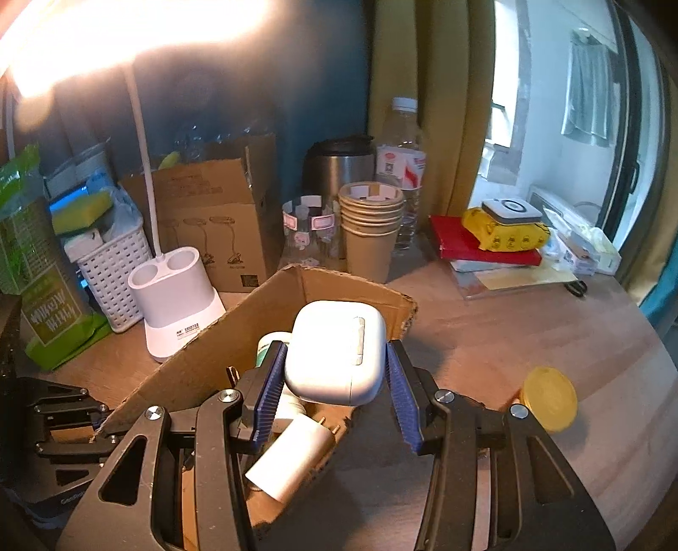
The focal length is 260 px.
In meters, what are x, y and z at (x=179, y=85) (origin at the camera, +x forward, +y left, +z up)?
(0.235, 0.213, 0.261)

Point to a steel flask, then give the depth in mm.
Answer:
(339, 165), 296 mm

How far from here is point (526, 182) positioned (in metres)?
1.73

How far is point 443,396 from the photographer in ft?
0.25

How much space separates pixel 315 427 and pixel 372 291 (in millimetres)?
123

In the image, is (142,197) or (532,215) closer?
(142,197)

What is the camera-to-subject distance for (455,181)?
37.5 centimetres

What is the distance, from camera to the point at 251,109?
270mm

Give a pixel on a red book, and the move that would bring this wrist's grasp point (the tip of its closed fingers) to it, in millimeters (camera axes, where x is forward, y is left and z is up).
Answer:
(454, 239), offset (218, -170, 91)

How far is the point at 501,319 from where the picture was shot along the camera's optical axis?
272 mm

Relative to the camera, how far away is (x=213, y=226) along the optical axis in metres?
0.26

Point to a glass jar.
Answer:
(309, 237)

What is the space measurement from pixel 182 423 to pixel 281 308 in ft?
0.61

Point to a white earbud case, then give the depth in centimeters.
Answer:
(334, 352), 10.5 centimeters

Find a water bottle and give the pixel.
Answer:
(403,170)

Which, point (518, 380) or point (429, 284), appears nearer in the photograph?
point (518, 380)

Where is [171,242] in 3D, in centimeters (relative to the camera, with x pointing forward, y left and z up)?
(27.6, 20.2, 4.3)

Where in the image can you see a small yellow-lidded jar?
[549,399]

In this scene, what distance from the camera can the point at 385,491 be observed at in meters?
0.14

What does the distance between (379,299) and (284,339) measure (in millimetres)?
87

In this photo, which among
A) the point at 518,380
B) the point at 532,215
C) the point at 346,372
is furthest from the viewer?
the point at 532,215

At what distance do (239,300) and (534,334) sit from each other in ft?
1.21

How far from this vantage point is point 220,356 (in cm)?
19.6
